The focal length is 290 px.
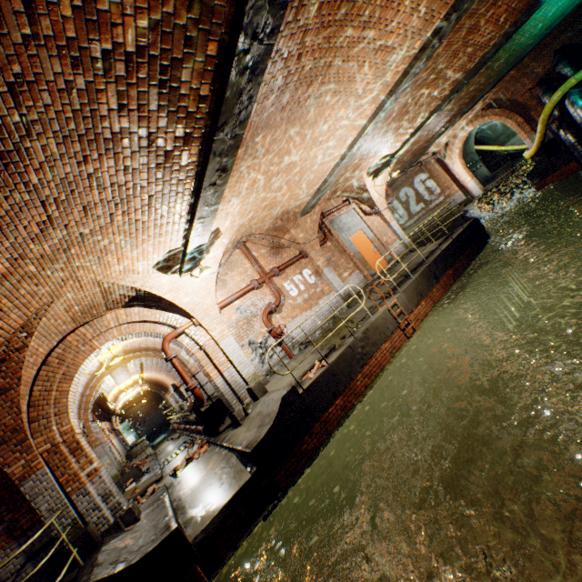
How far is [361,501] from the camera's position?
668 centimetres

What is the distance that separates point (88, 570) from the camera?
195 inches

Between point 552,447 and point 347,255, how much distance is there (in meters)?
8.66

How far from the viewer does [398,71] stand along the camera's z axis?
637 cm

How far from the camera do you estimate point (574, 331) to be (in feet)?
34.4

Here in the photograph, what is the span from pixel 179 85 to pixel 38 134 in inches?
61.8

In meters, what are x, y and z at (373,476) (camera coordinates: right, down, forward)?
(1.99, 4.47, 7.03)

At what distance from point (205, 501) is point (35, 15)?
756 cm

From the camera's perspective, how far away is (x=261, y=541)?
5766 mm

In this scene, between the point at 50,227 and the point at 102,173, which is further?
the point at 50,227

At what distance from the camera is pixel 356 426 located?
734 cm

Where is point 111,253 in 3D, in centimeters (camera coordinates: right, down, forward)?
(-351, -74, 569)

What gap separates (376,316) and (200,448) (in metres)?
7.44

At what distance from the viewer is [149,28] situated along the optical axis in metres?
2.73

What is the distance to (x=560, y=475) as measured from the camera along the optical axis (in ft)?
22.1

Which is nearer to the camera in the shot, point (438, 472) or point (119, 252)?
point (119, 252)

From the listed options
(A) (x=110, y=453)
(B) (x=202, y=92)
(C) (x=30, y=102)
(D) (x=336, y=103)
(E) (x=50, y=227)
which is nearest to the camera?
(C) (x=30, y=102)

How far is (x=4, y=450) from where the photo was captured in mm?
6000

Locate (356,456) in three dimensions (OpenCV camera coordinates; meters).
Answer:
(1.57, 4.01, 7.03)

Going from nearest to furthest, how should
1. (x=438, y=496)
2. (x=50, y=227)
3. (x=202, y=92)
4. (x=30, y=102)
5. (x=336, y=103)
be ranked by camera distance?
(x=30, y=102) < (x=202, y=92) < (x=50, y=227) < (x=336, y=103) < (x=438, y=496)

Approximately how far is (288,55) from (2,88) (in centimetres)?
333

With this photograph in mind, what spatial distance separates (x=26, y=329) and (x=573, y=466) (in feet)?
40.4
